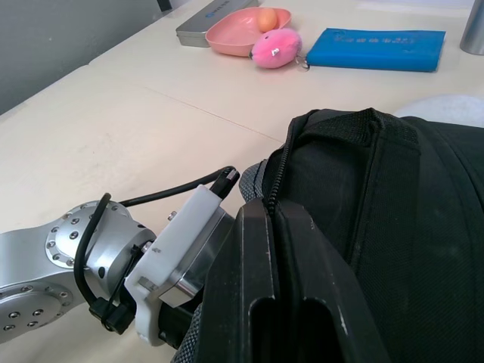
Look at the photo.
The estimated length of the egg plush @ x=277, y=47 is 7.7 centimeters.
